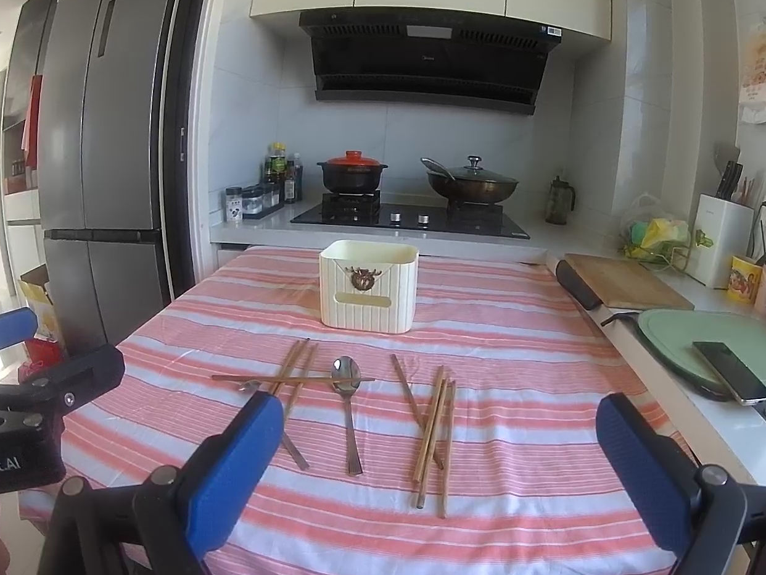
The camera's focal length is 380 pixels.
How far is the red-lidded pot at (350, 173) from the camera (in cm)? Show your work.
True size ≈ 20.5 cm
Edges: (322, 172), (381, 172)
Size in the image = 381 - 322 = 59 px
Distance = focal length · true size / size in the image = 380 · 20.5 / 59 = 132.0 cm
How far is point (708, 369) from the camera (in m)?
0.43
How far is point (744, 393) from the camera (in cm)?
35.9
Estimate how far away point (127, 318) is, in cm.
105.7
